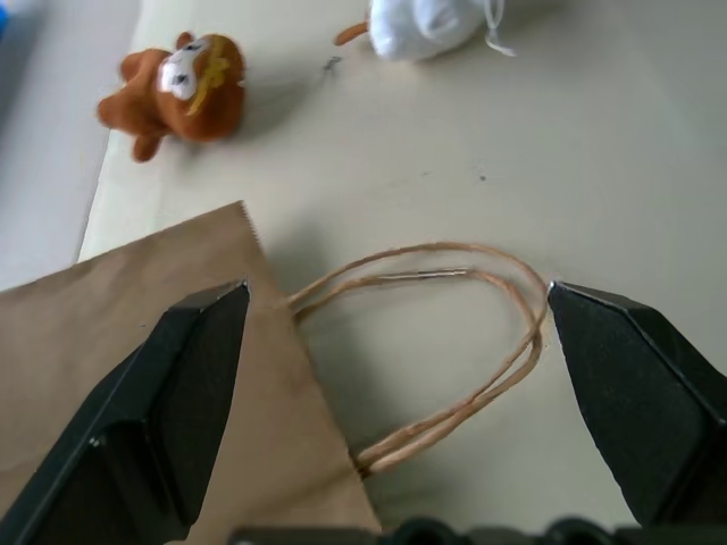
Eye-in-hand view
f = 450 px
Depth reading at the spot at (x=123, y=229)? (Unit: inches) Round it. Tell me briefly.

From the lens, the spot at (x=123, y=229) is about 11in away.

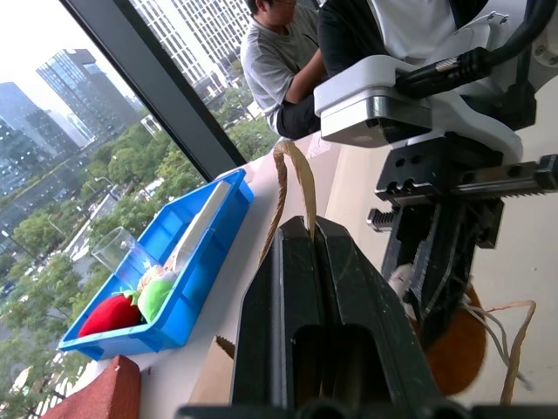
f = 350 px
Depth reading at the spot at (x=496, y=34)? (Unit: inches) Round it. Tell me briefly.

From the lens, the spot at (x=496, y=34) is about 7in away.

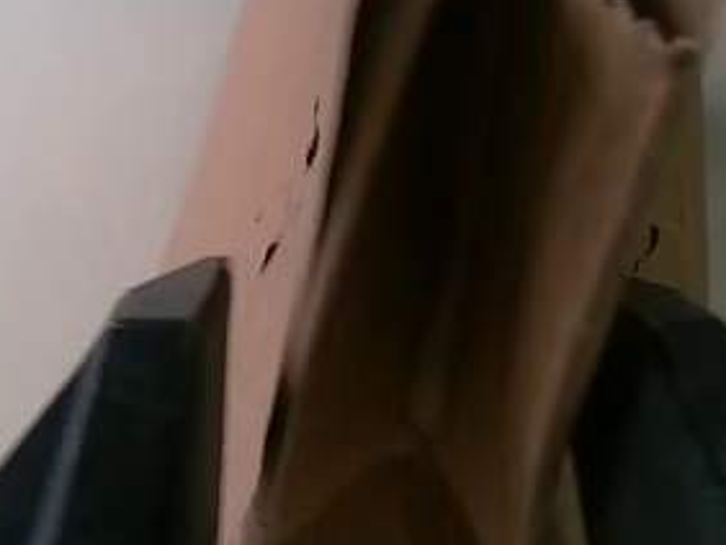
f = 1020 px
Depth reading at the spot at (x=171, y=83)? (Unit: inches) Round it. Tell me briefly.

From the lens, the spot at (x=171, y=83) is about 10in away.

